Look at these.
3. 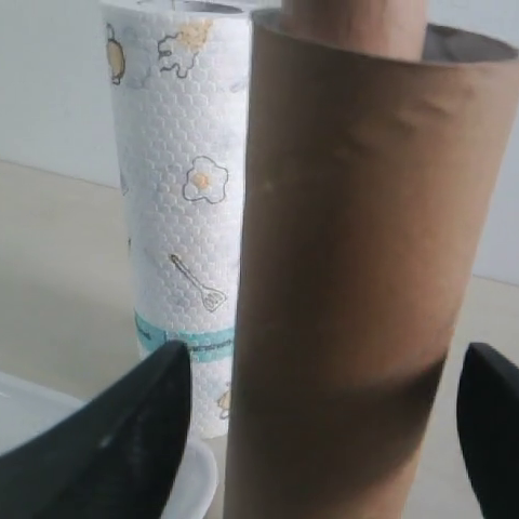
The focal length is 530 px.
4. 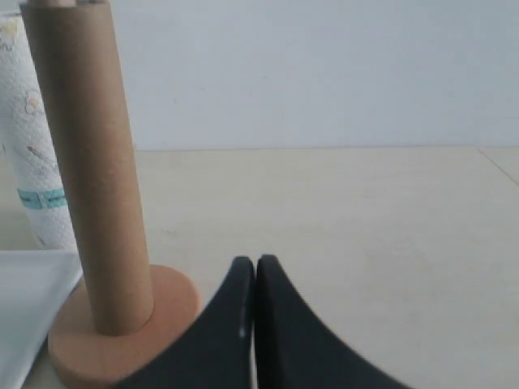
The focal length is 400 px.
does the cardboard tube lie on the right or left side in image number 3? right
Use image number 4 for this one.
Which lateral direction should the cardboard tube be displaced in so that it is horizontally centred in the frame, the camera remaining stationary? right
